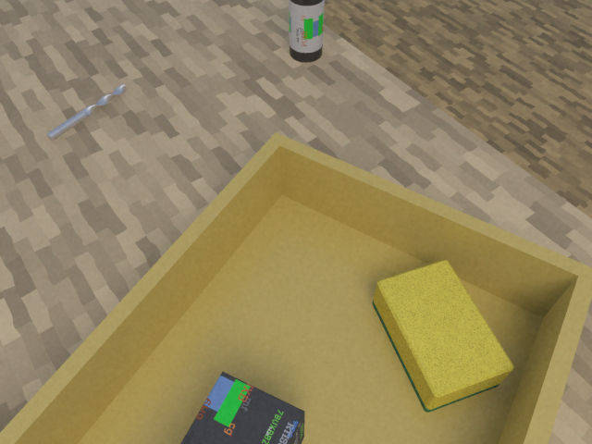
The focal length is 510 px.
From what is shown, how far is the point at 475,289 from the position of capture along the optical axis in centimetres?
46.9

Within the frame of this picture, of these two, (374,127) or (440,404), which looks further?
(374,127)

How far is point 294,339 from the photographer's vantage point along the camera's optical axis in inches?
17.38

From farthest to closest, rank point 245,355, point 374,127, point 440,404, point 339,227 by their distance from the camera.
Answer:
1. point 374,127
2. point 339,227
3. point 245,355
4. point 440,404

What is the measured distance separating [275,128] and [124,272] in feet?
0.795

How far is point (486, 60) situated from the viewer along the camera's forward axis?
6.065 ft

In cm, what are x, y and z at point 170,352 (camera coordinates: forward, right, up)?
(43.5, -10.7, -11.1)

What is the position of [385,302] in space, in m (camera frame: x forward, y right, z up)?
(0.424, 0.074, -0.067)

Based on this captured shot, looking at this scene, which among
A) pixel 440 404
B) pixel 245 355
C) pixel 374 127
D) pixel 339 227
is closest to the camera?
pixel 440 404

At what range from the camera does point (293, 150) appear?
47.8 cm

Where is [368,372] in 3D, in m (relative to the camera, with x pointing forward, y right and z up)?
(0.423, 0.060, -0.124)

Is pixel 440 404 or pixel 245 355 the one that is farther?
pixel 245 355

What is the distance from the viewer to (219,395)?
1.134 ft

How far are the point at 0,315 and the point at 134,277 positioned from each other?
0.120 m

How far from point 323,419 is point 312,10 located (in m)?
0.468

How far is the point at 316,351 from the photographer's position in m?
0.434

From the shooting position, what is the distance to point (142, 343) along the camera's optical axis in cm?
41.4

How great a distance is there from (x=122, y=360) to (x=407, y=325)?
0.225 m

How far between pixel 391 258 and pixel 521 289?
0.116m

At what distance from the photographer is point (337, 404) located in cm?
40.8

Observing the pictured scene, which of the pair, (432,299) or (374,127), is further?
(374,127)

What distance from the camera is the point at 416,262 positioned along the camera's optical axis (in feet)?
1.600

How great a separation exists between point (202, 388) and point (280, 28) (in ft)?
1.709
